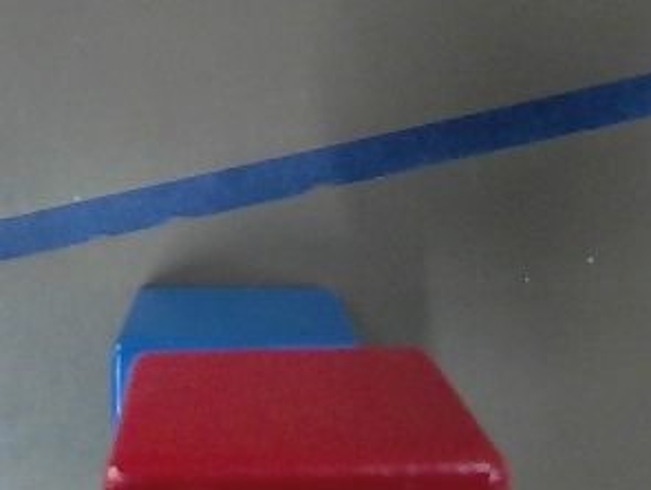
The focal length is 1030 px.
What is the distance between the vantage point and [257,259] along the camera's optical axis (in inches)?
9.76

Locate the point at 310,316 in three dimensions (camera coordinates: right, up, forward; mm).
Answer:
(-4, -16, 229)

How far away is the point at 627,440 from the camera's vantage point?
0.264m

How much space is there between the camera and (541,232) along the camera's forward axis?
25.3 centimetres

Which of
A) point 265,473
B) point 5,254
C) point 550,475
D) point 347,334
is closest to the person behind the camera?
point 265,473

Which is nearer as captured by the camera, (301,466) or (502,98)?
(301,466)

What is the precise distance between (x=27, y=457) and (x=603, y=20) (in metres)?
0.174

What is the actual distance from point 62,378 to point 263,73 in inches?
3.51

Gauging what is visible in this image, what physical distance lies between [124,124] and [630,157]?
4.72 inches

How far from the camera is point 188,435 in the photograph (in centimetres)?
14.2

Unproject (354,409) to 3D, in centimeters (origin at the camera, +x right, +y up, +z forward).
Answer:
(0.4, -2.4, 15.2)

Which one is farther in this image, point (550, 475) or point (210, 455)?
point (550, 475)

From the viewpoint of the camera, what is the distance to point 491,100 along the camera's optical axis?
0.246 m

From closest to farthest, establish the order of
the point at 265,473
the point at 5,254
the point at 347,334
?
the point at 265,473 → the point at 347,334 → the point at 5,254

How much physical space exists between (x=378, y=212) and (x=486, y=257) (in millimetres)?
28

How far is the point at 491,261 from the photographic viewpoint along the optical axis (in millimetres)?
253

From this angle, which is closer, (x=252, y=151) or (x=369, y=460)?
(x=369, y=460)

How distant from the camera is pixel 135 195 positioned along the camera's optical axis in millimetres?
243

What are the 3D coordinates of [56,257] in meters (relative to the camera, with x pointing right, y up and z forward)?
(-0.065, -0.003, 0.244)

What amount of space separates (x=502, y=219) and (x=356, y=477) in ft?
0.421

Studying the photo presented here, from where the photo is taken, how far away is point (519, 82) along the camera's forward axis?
9.67 inches

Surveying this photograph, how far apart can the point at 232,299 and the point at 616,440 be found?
0.102 m

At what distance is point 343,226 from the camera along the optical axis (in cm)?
24.8
